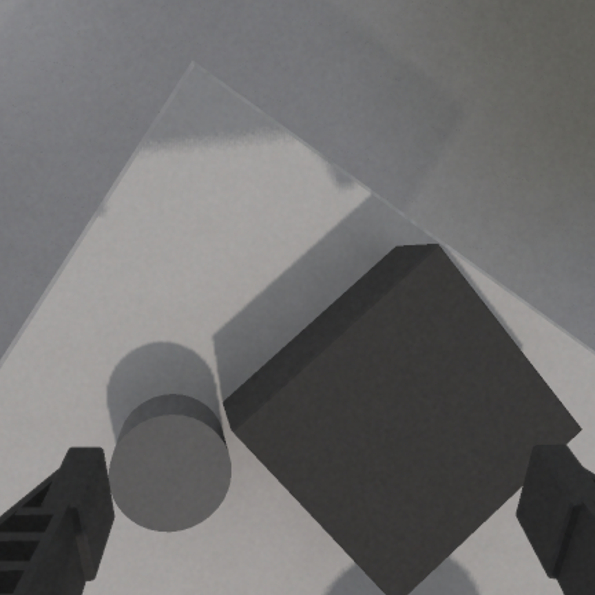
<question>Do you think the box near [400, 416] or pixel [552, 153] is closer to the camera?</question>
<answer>The box near [400, 416] is closest.</answer>
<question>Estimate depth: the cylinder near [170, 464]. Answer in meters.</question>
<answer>Approximately 0.188m.</answer>
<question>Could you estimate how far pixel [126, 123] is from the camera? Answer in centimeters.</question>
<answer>Depth: 101.9cm.</answer>
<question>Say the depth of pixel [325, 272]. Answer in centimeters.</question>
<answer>Close to 22.6cm.</answer>
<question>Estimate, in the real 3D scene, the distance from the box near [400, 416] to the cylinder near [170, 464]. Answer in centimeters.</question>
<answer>Roughly 8.1cm.</answer>
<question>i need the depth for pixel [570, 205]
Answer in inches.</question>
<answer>Close to 48.1in.</answer>
